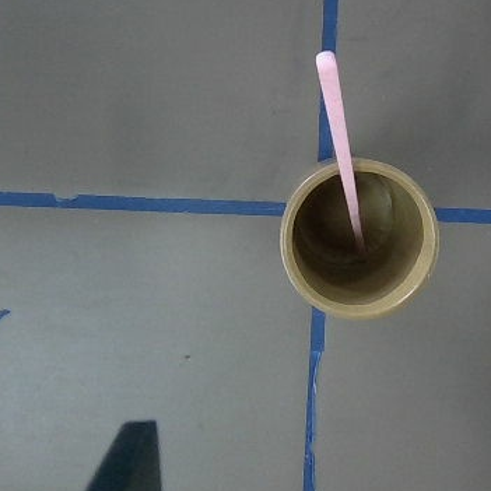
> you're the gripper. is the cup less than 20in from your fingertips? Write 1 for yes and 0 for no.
1
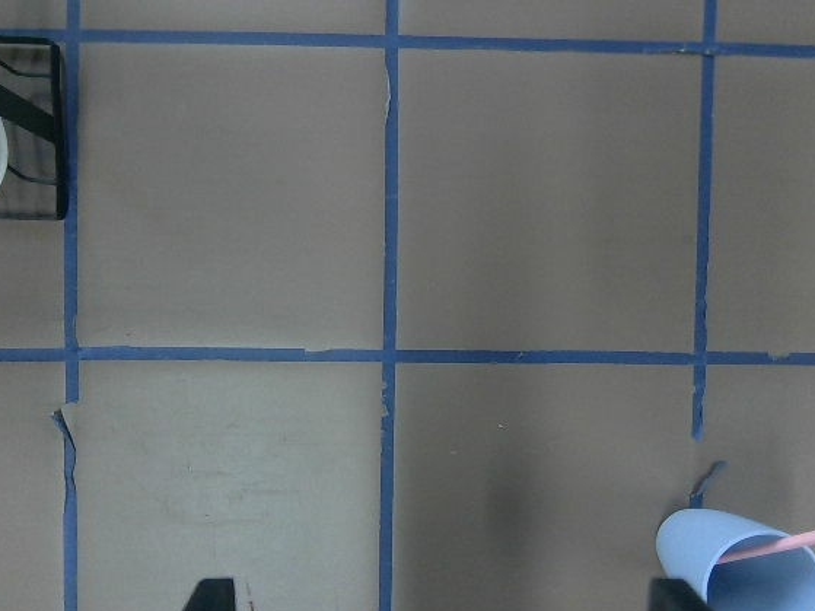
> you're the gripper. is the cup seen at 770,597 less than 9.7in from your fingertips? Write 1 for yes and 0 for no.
0
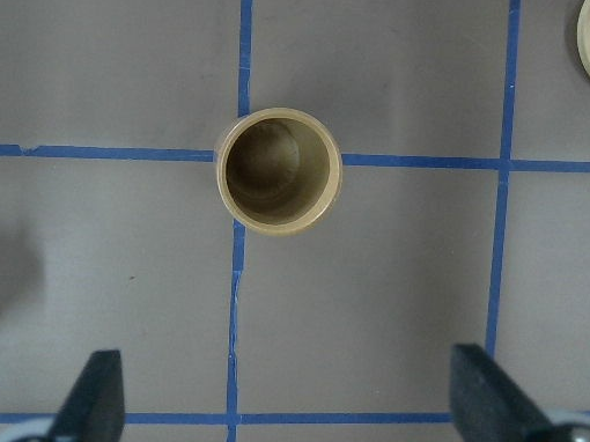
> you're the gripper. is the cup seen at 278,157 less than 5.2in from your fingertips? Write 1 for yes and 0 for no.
0
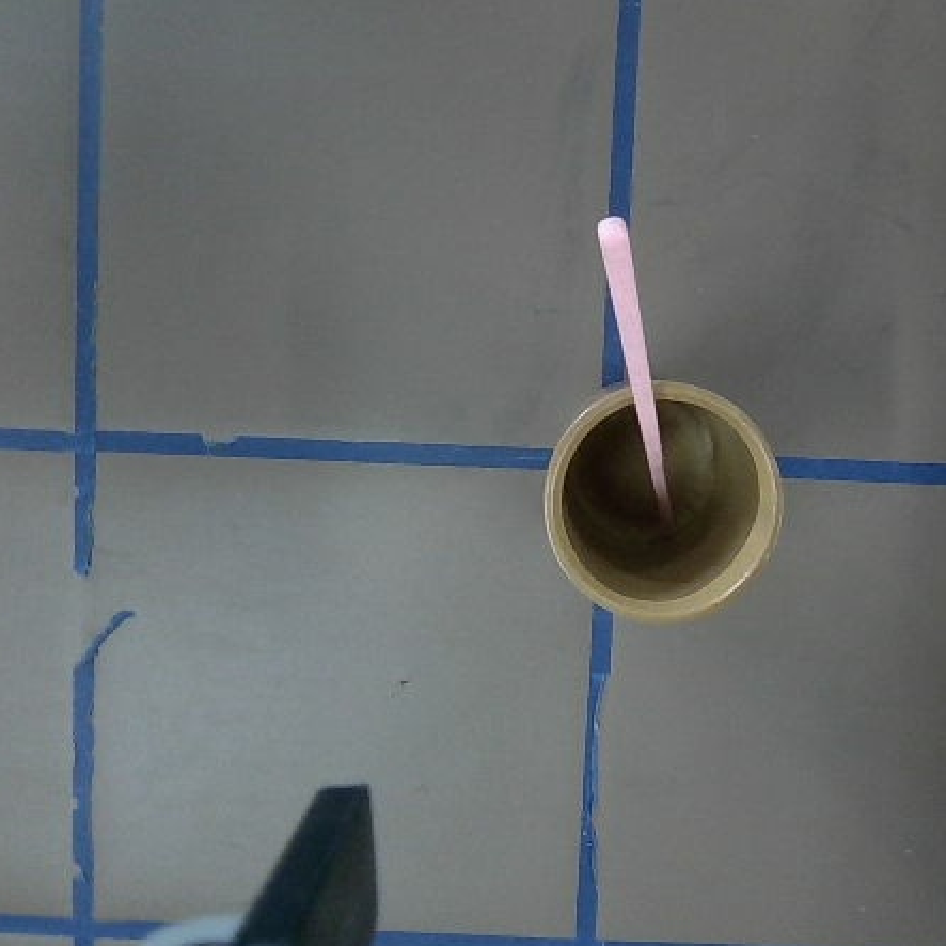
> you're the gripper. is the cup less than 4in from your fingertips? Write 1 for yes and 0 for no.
0
